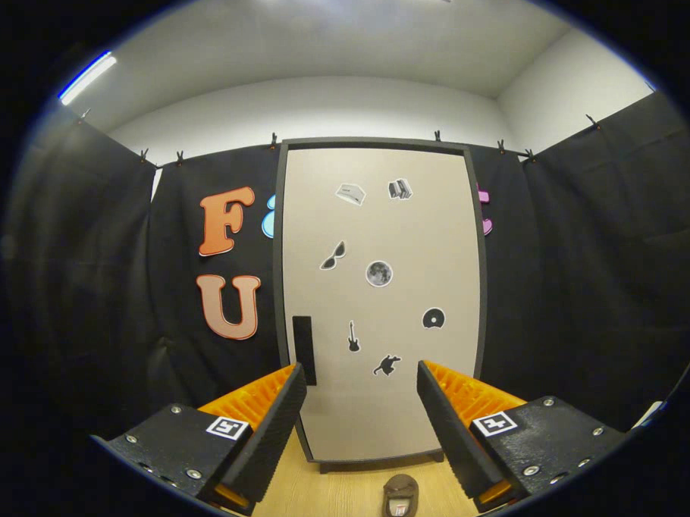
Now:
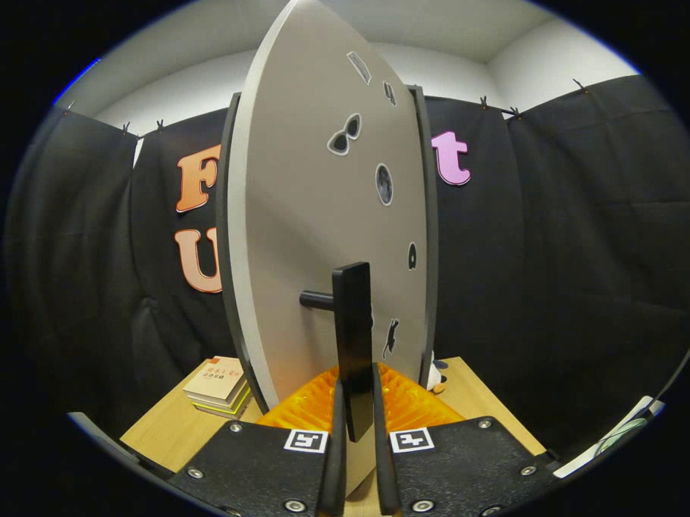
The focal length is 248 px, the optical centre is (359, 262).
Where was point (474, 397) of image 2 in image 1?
hidden
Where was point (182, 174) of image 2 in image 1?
[205, 215]
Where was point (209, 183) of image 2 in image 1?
[235, 228]
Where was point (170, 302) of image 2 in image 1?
[189, 344]
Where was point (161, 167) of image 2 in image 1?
[182, 204]
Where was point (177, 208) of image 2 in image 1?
[200, 251]
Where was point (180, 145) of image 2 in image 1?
[203, 183]
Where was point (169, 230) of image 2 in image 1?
[191, 273]
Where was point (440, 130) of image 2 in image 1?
hidden
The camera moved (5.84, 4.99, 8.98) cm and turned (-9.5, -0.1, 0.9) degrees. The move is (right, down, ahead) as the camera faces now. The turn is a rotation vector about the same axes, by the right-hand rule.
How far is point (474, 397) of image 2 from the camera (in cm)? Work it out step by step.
Same point in image 1: hidden, so can't triangulate
Depth by eye ≈ 62.3 cm
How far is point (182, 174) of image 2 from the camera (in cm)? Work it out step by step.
Same point in image 1: (205, 215)
Lens distortion: too large to triangulate
Depth by eye ≈ 78.3 cm
